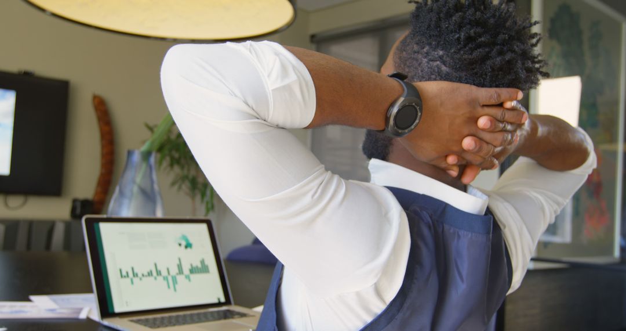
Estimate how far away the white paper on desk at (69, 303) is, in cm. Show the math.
Edge pixels: (29, 297), (96, 307)
Actual span: about 14.0 cm
Apparent span = sqrt((96 - 29)^2 + (307 - 297)^2) = 68 px
Focal length: about 560 px
Depth = focal length * actual span / apparent span = 560 * 14.0 / 68 = 115.3 cm
